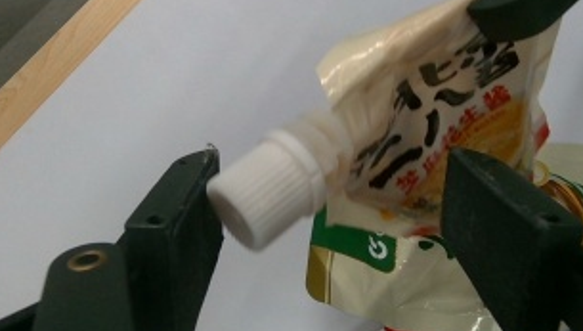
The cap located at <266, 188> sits 0.089 metres from the camera.
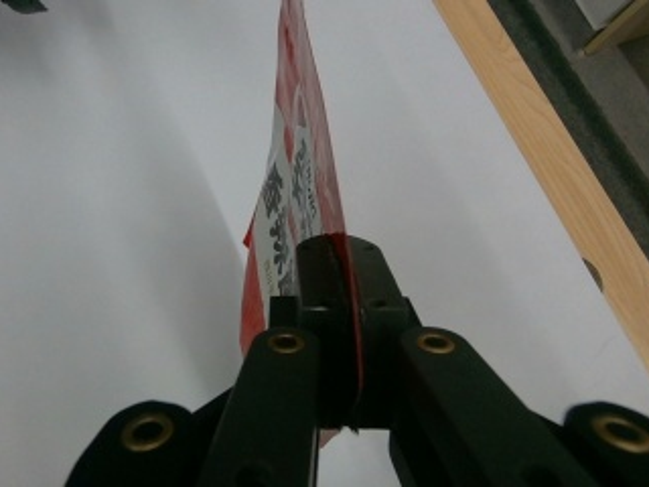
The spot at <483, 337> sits 0.367 metres from the camera.
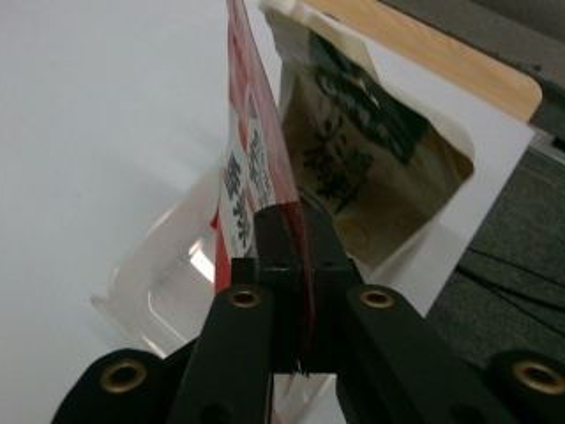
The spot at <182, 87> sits 0.378 metres from the camera.
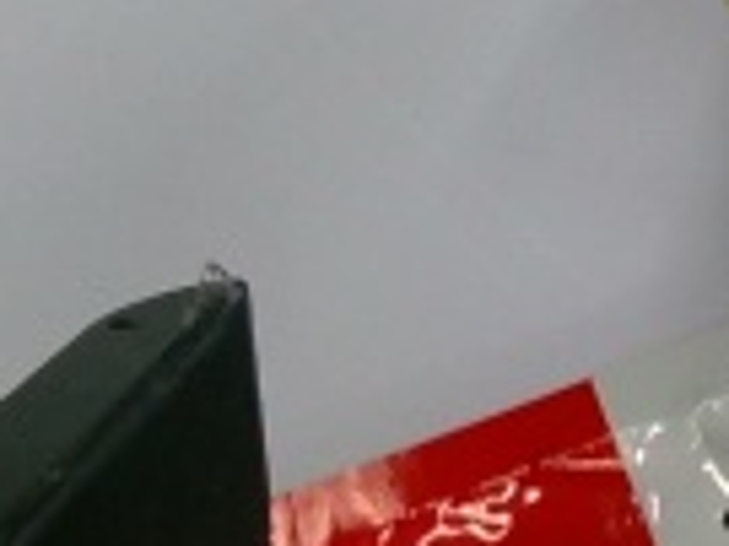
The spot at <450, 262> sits 0.200 metres from the camera.
